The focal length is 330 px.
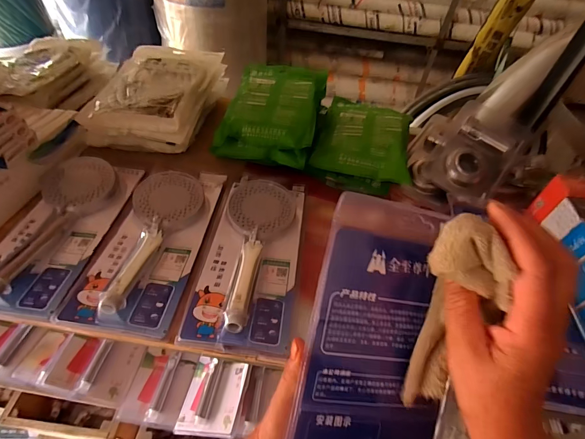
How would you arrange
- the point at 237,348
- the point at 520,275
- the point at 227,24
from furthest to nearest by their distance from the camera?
the point at 227,24, the point at 237,348, the point at 520,275

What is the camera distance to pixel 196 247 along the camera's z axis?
1.588 ft

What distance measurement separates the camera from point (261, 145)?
59.2 cm

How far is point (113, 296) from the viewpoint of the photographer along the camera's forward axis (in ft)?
1.238

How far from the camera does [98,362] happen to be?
2.551 ft

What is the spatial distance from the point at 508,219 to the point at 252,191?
1.246 ft

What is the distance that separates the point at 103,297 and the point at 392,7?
2.597 m

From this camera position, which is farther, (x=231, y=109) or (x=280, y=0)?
(x=280, y=0)

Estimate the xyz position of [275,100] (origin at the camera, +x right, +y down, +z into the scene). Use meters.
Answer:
(-0.033, -0.227, 0.620)

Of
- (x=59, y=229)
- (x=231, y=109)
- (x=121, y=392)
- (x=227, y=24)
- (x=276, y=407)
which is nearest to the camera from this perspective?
(x=276, y=407)

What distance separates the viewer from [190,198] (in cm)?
52.2

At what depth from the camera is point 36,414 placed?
972 mm

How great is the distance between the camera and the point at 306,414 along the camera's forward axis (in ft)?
0.830

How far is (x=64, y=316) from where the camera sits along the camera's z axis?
38.7cm

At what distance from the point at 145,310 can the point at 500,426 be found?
0.370 meters

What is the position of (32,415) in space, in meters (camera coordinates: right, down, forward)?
(-0.768, 0.580, 0.961)

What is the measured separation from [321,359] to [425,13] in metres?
2.689

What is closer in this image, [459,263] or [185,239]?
[459,263]

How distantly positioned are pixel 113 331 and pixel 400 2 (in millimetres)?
2646

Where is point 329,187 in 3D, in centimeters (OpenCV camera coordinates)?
(6.9, -6.1, 61.5)

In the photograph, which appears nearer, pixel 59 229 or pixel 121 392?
pixel 59 229

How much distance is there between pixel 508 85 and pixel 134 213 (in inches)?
32.53

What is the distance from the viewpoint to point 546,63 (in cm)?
69.1
